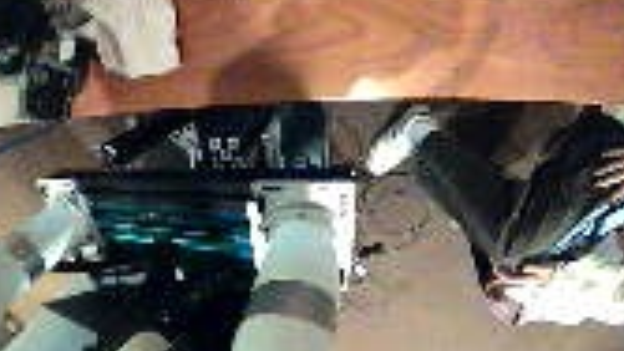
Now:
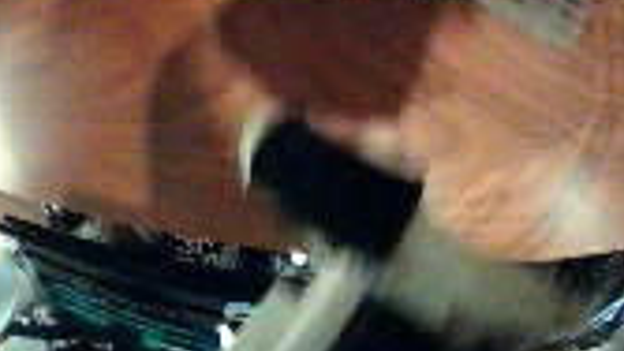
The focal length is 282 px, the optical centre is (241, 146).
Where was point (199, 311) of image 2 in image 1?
[232, 198]
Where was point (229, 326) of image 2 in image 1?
[257, 203]
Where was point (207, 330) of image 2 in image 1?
[236, 219]
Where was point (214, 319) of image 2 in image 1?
[243, 203]
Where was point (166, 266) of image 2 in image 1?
[204, 173]
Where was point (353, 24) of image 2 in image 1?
out of view
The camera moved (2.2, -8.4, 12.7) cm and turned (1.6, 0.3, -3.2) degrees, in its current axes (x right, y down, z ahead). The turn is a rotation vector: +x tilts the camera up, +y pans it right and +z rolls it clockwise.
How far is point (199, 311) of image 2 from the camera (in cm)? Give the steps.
Match in image 1: (232, 198)
Lens distortion: too large to triangulate
Estimated depth ≈ 26.4 cm
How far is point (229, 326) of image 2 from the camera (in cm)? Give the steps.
Match in image 1: (257, 203)
Lens distortion: too large to triangulate
Estimated depth ≈ 24.5 cm
